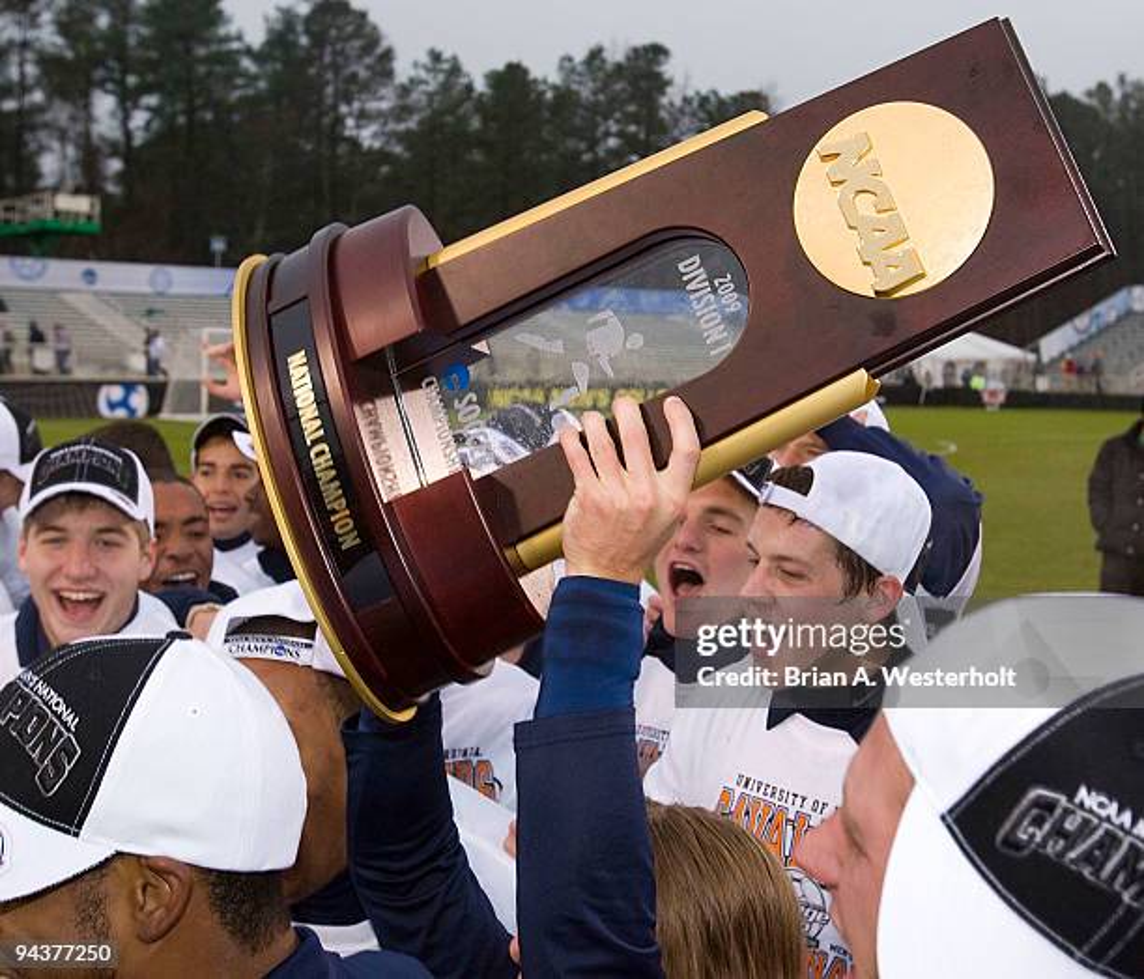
Prompt: Okay, the smiling man @ (x=227, y=494) versus the white baseball cap @ (x=862, y=509): which one's closer to the camera?
Response: white baseball cap

